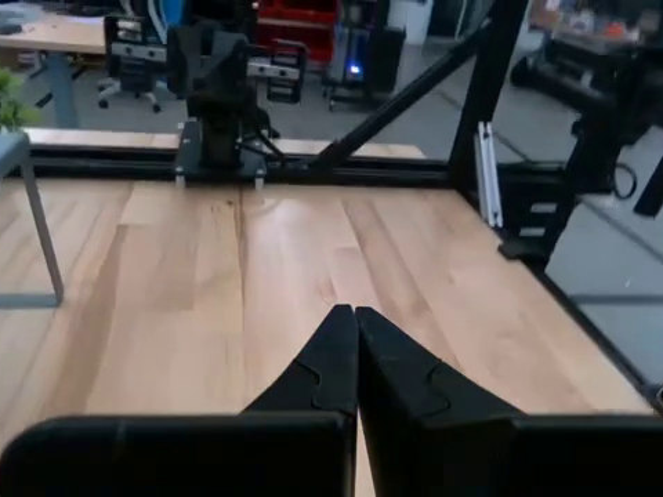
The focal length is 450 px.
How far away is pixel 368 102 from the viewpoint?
160.18 inches

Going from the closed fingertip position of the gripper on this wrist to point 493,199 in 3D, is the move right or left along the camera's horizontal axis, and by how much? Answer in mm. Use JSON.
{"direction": "right", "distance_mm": 220}

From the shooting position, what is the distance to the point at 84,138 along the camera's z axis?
2.266 ft

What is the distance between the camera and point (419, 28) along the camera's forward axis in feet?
12.925

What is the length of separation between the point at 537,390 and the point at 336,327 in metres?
0.348

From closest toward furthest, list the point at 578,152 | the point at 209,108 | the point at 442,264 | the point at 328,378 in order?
the point at 328,378
the point at 442,264
the point at 209,108
the point at 578,152

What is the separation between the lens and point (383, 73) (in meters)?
3.944

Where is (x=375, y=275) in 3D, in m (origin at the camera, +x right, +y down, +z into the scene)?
(0.046, 0.029, 0.485)

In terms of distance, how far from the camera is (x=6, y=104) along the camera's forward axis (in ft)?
1.606

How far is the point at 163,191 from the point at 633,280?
7.243ft

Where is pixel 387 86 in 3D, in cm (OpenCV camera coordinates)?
(49.4, -144.8, 402.3)

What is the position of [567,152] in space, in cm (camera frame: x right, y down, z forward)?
(41.3, -16.8, 79.9)

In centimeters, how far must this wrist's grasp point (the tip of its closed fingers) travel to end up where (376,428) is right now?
3.1

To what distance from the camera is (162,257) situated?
18.24 inches

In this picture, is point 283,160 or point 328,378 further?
point 283,160

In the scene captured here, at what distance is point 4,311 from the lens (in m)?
0.370

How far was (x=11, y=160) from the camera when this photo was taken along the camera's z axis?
289mm

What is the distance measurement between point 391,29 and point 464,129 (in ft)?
11.484

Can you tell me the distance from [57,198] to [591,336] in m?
0.619

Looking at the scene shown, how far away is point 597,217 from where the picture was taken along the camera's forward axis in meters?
2.648

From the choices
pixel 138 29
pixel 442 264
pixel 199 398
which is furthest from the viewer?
pixel 442 264

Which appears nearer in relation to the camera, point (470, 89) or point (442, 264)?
point (442, 264)

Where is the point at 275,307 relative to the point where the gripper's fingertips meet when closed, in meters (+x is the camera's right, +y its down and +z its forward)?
(-0.059, 0.035, 0.311)

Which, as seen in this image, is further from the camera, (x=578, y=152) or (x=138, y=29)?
(x=578, y=152)

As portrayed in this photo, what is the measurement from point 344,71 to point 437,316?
3928 millimetres

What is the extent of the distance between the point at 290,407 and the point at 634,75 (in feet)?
2.570

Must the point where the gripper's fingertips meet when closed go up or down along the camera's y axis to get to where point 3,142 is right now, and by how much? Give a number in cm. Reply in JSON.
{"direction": "up", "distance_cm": 9.2}
